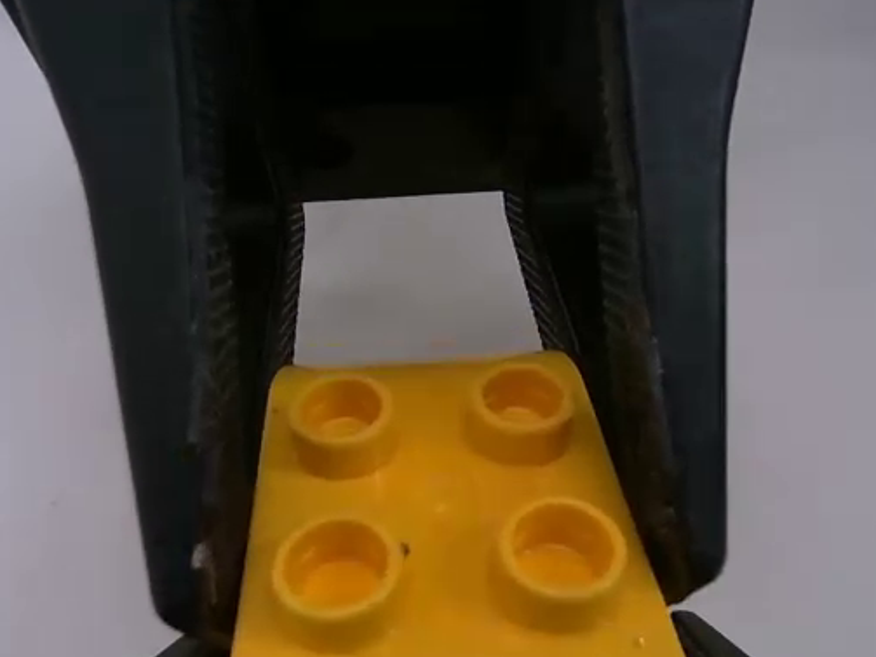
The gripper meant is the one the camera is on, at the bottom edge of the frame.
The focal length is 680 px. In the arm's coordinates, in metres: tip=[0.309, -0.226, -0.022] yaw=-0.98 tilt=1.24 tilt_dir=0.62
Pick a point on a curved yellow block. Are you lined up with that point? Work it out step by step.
Curved yellow block: at (429, 509)
Going straight down, the gripper lands at: (446, 656)
Gap right in the picture ≈ 0.003 m
Gap up in the picture ≈ -0.008 m, ignoring height (the point only appears above the landing spot because of the viewpoint)
Picture right, in the arm's axes = (cos(yaw), sin(yaw)) = (cos(-0.98), sin(-0.98)) = (0.557, -0.830)
Picture up, in the arm's axes = (-sin(yaw), cos(yaw)) = (0.830, 0.557)
Move = gap right * picture right + gap up * picture up = 0.003 * (0.557, -0.830) + (-0.008) * (0.830, 0.557) = (-0.005, -0.007) m
Target = tip + move = (0.309, -0.226) + (-0.005, -0.007) = (0.304, -0.233) m
Length of the move = sqrt((-0.005)^2 + (-0.007)^2) = 0.009 m
Lined up (within 0.02 m)? 0.009 < 0.02, so yes
